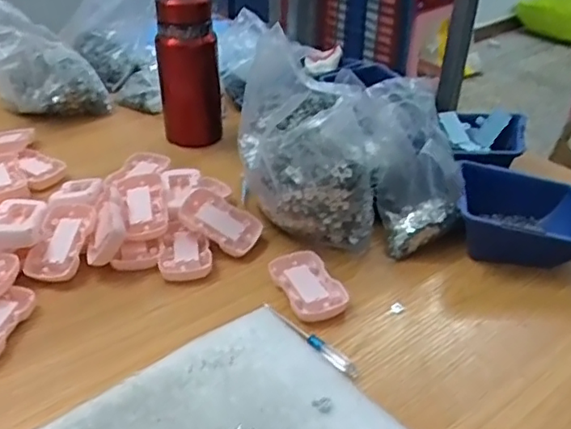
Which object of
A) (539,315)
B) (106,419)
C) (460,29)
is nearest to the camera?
(106,419)

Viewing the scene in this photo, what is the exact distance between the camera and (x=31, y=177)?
2.392ft

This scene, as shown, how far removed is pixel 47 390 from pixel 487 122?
600 mm

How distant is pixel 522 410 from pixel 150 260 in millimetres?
373

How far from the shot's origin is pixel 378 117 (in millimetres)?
618

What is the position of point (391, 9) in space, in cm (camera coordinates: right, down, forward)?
(28.3, -55.2, 159.8)

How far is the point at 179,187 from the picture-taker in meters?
0.696

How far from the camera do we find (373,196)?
63.7 cm

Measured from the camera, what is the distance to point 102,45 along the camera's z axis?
0.969 m

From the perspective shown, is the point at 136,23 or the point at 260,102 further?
the point at 136,23

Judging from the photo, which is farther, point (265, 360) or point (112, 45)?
point (112, 45)

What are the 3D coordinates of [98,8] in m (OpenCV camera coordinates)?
(-0.313, -0.345, 0.994)

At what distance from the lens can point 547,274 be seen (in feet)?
2.032

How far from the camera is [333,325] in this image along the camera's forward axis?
1.809 ft

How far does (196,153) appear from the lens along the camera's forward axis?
822 mm

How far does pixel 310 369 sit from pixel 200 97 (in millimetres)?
443

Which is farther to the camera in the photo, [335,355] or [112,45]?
[112,45]

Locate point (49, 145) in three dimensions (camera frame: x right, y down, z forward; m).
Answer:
(-0.347, -0.101, 0.874)

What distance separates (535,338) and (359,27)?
1.340m

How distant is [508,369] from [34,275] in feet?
1.493

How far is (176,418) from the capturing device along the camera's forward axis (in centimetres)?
46.3

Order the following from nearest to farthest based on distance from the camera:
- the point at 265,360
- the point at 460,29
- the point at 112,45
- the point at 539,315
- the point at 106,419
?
1. the point at 106,419
2. the point at 265,360
3. the point at 539,315
4. the point at 460,29
5. the point at 112,45

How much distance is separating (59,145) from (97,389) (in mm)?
498
